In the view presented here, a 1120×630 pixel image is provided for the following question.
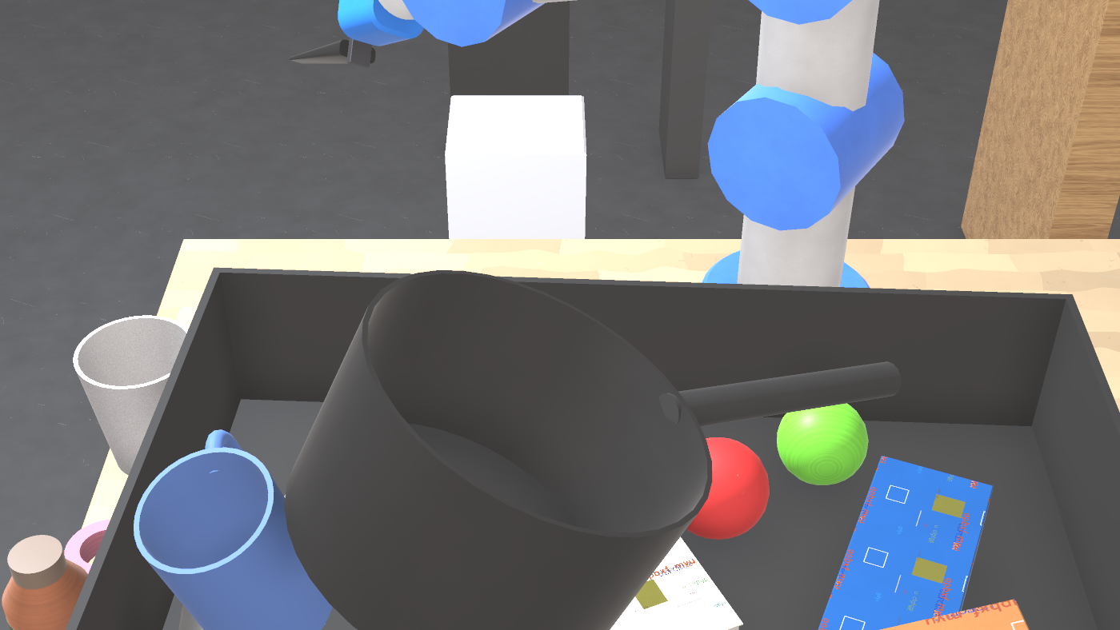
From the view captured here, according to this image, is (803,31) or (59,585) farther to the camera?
(803,31)

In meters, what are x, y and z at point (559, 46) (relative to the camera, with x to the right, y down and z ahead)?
(-0.001, -0.500, 2.696)

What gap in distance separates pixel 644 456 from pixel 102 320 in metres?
1.787

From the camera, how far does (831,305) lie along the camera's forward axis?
39.77 inches

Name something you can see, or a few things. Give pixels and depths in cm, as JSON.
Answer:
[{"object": "pot", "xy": [522, 440], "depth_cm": 87.3}, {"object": "mug", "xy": [214, 526], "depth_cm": 81.8}]

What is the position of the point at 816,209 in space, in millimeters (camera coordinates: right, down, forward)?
(181, -75, 1022)

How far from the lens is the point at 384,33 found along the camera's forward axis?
117.1cm

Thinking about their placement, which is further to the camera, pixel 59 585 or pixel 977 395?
pixel 977 395

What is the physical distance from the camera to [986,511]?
90.0cm

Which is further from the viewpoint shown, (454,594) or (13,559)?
(13,559)

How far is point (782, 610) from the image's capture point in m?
0.926

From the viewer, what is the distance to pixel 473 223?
7.446 feet

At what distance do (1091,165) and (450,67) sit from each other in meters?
1.182

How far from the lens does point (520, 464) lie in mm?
880

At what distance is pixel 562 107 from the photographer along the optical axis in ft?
7.564

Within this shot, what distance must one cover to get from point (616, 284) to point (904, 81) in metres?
2.257

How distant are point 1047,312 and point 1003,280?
22.0 centimetres

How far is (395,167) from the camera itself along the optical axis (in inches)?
110.60
